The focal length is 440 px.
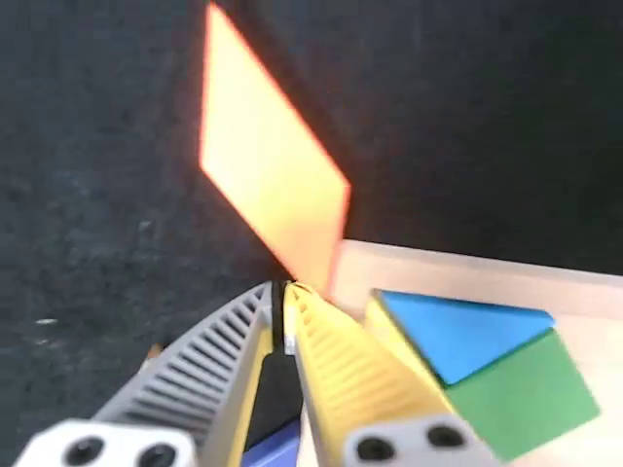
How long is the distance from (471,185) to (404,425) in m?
0.062

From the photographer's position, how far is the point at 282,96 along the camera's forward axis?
103mm

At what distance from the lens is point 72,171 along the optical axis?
0.356ft

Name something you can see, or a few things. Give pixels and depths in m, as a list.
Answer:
- orange parallelogram (268, 165): 0.104 m

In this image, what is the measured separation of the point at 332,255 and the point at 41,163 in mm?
74

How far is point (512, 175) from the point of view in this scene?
111 mm

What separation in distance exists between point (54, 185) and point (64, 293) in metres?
0.030

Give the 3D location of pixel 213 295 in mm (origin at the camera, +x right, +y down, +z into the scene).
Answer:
(-24, 18, 121)

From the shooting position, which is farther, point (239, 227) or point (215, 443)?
point (239, 227)

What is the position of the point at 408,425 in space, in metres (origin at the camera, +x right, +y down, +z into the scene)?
(0.018, 0.034, 0.076)

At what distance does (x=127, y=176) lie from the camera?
0.358 ft

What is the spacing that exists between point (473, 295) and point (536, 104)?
1.95 inches

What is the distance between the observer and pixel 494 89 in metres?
0.104

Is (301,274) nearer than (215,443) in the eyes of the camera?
No

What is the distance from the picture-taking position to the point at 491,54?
3.99 inches

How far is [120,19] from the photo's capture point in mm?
97

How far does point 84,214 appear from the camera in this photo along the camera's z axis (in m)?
0.112
